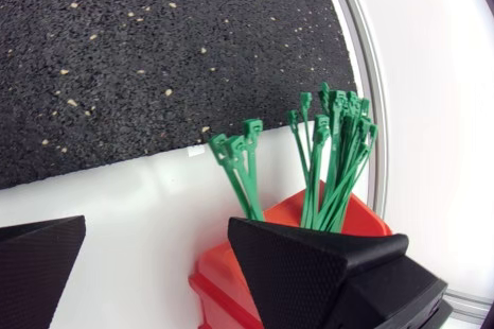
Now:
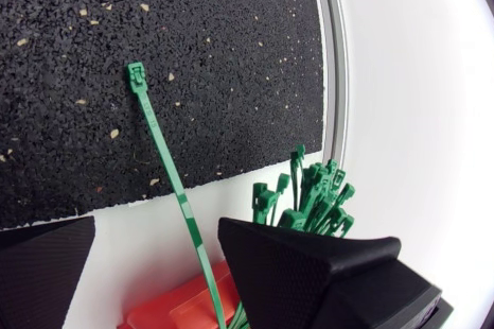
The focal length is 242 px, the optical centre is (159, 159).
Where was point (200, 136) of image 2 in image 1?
[237, 93]
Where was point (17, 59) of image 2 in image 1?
[92, 48]
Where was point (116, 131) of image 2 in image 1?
[169, 90]
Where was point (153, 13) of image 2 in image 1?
[179, 8]
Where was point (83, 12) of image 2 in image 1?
[130, 14]
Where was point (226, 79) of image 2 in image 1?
[248, 48]
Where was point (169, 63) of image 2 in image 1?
[199, 40]
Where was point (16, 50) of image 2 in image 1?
[90, 42]
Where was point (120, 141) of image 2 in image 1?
[173, 98]
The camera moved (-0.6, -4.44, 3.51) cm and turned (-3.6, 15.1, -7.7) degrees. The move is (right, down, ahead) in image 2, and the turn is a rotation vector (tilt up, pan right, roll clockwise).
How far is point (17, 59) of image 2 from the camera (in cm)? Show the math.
Same point in image 1: (92, 48)
Lens distortion: too large to triangulate
Estimated depth ≈ 8.4 cm
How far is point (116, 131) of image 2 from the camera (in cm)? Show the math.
Same point in image 1: (169, 90)
Lens distortion: small
Corrected for the turn = (169, 90) rotated by (3.6, -15.1, 7.7) degrees = (115, 69)
Disparity in y = 69 − 131 = -62 px
Pixels from centre = 69 − 159 = -90 px
Depth = (focal length × move down − pixels from centre × move ahead) / disparity = (242 × (-4.44) − (-90) × 3.51) / (-62) = (-1074.48 − (-315.9)) / (-62) = -758.58 / (-62) = 12.2 cm
